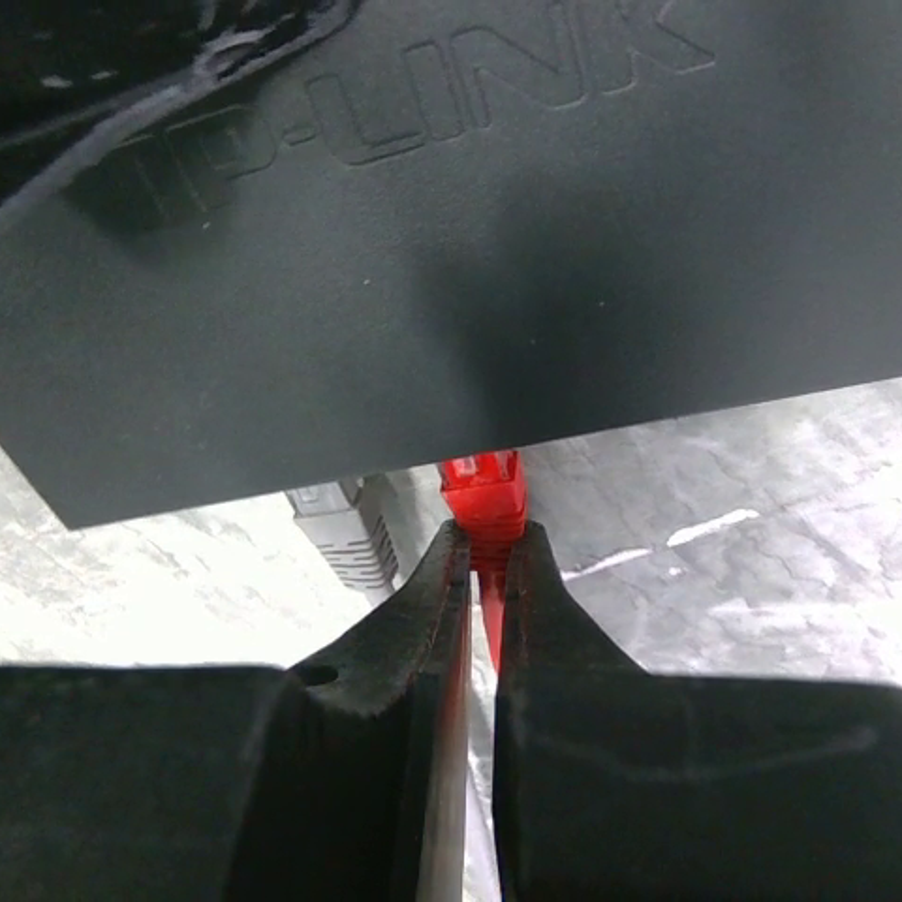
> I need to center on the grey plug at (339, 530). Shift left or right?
left
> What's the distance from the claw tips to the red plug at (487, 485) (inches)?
0.9
